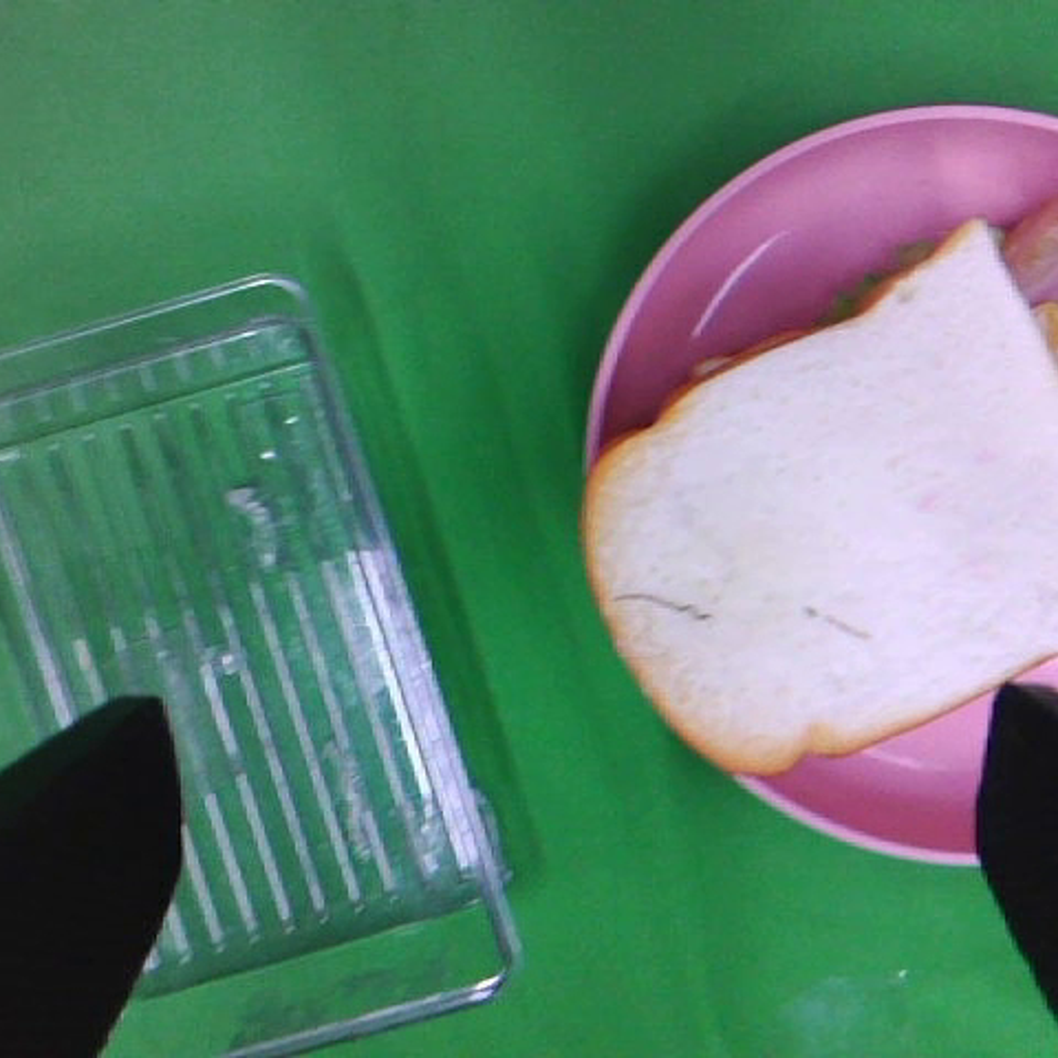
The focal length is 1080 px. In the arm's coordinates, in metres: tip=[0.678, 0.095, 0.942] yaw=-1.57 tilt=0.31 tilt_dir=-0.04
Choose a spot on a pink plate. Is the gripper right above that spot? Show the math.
Pink plate: at (818, 214)
Where the gripper would land: (554, 551)
Error right in the image ≈ 0.073 m
Error up in the image ≈ 0.100 m
Image right, in the arm's axes = (cos(yaw), sin(yaw)) = (cos(-1.57), sin(-1.57)) = (0.001, -1.000)
Image up, in the arm's axes = (-sin(yaw), cos(yaw)) = (1.000, 0.001)
Move = error right × image right + error up × image up = 0.073 × (0.001, -1.000) + 0.100 × (1.000, 0.001) = (0.100, -0.073) m
Target = tip + move = (0.678, 0.095) + (0.100, -0.073) = (0.778, 0.022) m
Length of the move = √(0.100² + (-0.073)²) = 0.124 m
Lined up (within 0.02 m)? 0.124 ≥ 0.02, so no
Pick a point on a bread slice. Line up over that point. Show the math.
Bread slice: at (873, 519)
Where the gripper would land: (554, 551)
Error right in the image ≈ 0.083 m
Error up in the image ≈ 0.016 m
Image right, in the arm's axes = (cos(yaw), sin(yaw)) = (cos(-1.57), sin(-1.57)) = (0.001, -1.000)
Image up, in the arm's axes = (-sin(yaw), cos(yaw)) = (1.000, 0.001)
Move = error right × image right + error up × image up = 0.083 × (0.001, -1.000) + 0.016 × (1.000, 0.001) = (0.016, -0.083) m
Target = tip + move = (0.678, 0.095) + (0.016, -0.083) = (0.694, 0.012) m
Length of the move = √(0.016² + (-0.083)²) = 0.085 m
Lined up before the move (within 0.02 m)? 0.085 ≥ 0.02, so no
